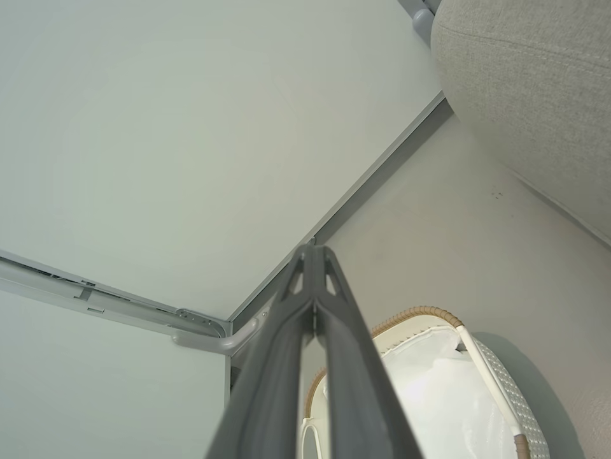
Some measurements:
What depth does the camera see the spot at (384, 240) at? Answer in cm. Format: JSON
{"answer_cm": 73.5}

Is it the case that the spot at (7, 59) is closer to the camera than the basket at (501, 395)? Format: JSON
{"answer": false}

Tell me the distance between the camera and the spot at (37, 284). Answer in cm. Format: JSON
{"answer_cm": 72.6}

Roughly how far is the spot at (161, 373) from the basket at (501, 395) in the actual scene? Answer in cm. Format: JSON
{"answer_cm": 74.6}

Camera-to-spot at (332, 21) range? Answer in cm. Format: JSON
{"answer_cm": 57.4}

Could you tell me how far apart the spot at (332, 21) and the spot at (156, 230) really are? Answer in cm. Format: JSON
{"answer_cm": 61.2}

